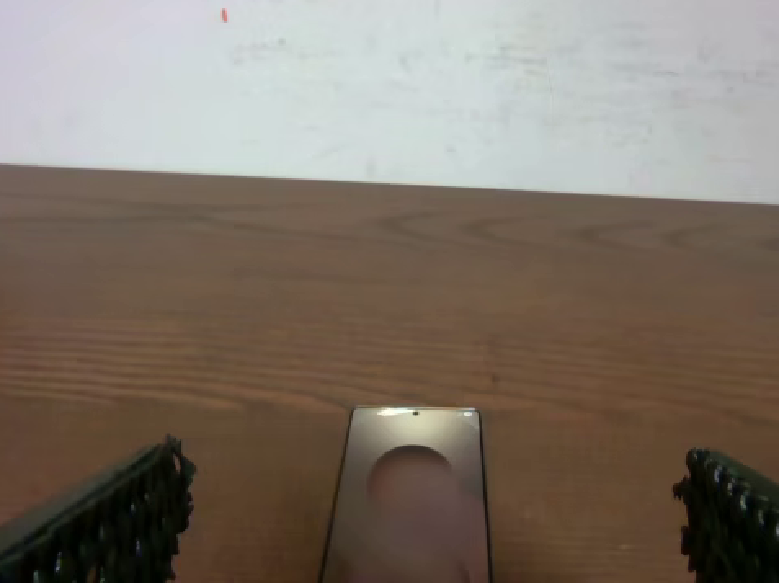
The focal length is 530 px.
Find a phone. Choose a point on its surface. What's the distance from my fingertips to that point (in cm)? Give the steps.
Where the fingertips would meet: at (440, 477), depth ≈ 9.5 cm
Phone: at (407, 536), depth ≈ 25.7 cm
Ahead = object depth − fingertip depth = 25.7 − 9.5 = 16.2 cm
Right of the fingertips ≈ -1.8 cm
Down from the fingertips ≈ 8.6 cm
Distance = √(ahead² + right² + down²) = √(16.2² + (-1.8)² + 8.6²) = 18.4 cm
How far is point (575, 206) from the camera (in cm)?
59.0
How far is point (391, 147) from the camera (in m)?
0.583
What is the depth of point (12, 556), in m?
0.059
